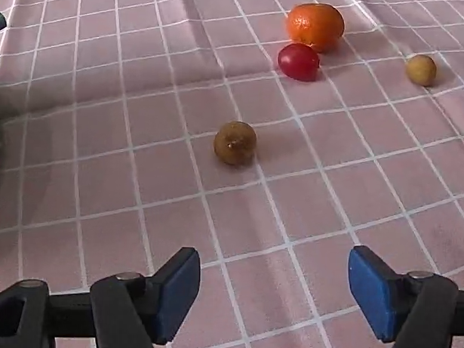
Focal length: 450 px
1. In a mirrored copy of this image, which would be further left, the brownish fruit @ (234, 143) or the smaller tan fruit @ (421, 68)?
The smaller tan fruit
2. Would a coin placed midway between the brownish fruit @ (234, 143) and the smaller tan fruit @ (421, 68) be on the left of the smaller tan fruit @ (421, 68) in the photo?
Yes
